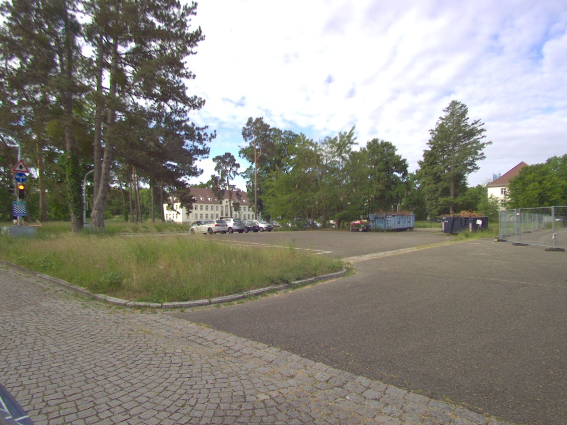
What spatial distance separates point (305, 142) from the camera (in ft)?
126

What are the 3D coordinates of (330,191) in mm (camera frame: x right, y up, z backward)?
(4627, 2017, -34698)

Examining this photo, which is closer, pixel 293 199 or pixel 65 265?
pixel 65 265

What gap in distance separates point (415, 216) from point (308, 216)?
11.9 m

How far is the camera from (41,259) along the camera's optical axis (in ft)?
35.5

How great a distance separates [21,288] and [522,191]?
77826mm

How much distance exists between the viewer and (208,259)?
8.08 meters

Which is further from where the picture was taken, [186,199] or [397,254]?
[186,199]

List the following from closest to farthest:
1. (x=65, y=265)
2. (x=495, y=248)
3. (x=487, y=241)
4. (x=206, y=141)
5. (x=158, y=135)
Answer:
(x=65, y=265) < (x=495, y=248) < (x=158, y=135) < (x=487, y=241) < (x=206, y=141)

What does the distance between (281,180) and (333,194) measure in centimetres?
555

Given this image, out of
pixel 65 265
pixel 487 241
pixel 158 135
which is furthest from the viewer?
pixel 487 241

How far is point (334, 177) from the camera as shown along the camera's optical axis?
1303 inches

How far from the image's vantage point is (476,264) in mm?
11594

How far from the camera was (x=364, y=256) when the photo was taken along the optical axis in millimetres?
14792

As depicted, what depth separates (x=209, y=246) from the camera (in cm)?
1009

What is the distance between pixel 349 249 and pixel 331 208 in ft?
59.5

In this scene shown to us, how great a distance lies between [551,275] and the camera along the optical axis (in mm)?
9288

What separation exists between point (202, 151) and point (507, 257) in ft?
66.0

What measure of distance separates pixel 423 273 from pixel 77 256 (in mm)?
9656

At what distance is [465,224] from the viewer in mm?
30457

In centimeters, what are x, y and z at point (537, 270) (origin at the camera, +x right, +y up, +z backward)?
(713, -158, -1015)

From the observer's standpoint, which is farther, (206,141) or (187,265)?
(206,141)

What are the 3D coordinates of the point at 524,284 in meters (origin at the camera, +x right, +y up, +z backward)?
(5.29, -1.54, -7.94)
